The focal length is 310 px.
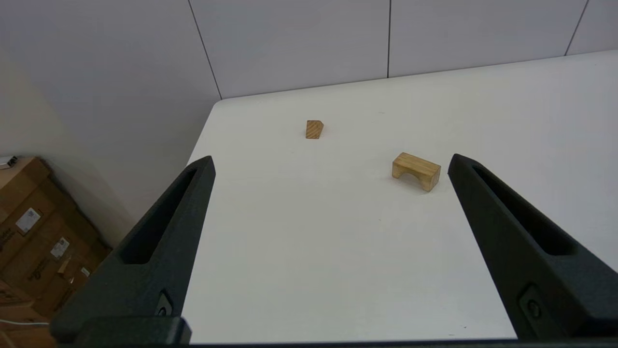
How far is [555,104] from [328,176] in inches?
17.84

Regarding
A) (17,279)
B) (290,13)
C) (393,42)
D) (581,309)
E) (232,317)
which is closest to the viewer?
(581,309)

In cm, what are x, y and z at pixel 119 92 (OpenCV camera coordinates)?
(-45.7, -20.2, 72.8)

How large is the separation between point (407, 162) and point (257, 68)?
0.433 m

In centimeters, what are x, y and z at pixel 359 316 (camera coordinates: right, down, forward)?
(4.7, 14.2, 31.9)

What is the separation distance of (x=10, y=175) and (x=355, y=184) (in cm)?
97.1

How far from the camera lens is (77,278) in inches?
41.08

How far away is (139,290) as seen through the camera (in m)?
0.068

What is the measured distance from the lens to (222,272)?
0.378 m

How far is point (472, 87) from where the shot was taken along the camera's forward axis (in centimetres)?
65.3

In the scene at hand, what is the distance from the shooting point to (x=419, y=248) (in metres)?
0.373

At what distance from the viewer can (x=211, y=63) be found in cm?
69.4

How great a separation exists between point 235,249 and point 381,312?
0.642 ft

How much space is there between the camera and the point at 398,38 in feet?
2.210

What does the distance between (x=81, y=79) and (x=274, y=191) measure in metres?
0.575

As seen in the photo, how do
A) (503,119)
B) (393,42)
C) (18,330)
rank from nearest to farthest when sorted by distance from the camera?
(503,119)
(393,42)
(18,330)

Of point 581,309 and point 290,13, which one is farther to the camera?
point 290,13

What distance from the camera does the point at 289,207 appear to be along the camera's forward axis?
0.449m

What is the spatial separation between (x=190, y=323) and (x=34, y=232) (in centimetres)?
87.6

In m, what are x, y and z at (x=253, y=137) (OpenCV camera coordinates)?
(-0.116, -0.078, 0.598)

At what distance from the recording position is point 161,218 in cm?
9.2

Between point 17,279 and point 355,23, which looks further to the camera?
point 17,279

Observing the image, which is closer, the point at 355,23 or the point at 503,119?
the point at 503,119
